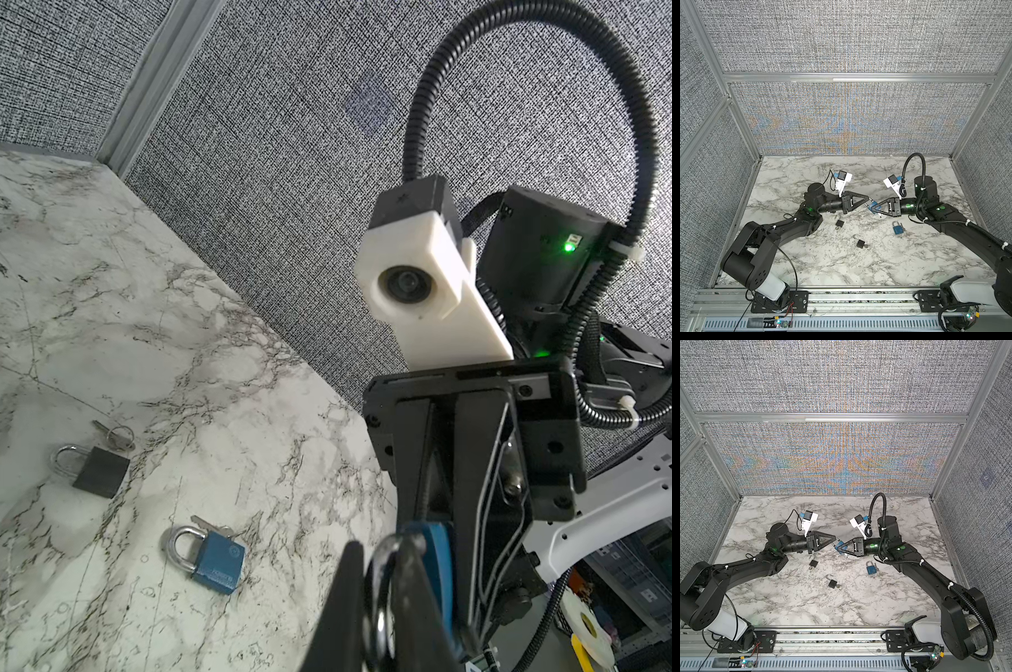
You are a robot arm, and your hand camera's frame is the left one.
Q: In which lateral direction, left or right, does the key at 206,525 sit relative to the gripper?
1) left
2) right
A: 1)
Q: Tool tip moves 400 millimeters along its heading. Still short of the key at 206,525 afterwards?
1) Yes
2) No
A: 2)
